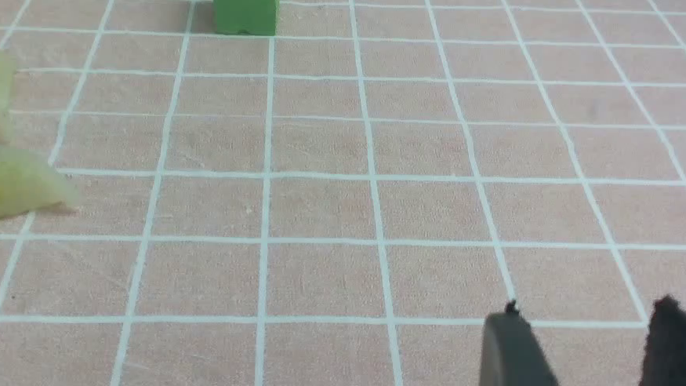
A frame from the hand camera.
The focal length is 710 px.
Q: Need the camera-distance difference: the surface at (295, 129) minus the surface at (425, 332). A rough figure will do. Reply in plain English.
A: Relative to the surface at (425, 332), the surface at (295, 129) is further back by 3 in.
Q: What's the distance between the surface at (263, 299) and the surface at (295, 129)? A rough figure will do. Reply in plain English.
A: Taking depth into account, the surface at (263, 299) and the surface at (295, 129) are 4 in apart.
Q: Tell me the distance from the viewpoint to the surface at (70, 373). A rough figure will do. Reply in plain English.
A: The surface at (70, 373) is at a depth of 9 in.
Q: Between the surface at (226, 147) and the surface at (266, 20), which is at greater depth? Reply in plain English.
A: In this photo, of the surface at (226, 147) and the surface at (266, 20), the more distant one is the surface at (266, 20).
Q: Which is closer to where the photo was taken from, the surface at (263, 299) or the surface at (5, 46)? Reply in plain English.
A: Of the surface at (263, 299) and the surface at (5, 46), nearest the camera position is the surface at (263, 299).
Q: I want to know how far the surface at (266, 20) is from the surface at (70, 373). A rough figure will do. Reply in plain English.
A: The 3D distance between the surface at (266, 20) and the surface at (70, 373) comes to 9 in.
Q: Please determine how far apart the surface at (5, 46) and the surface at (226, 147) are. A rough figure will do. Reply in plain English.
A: The actual distance between the surface at (5, 46) and the surface at (226, 147) is close to 6 in.
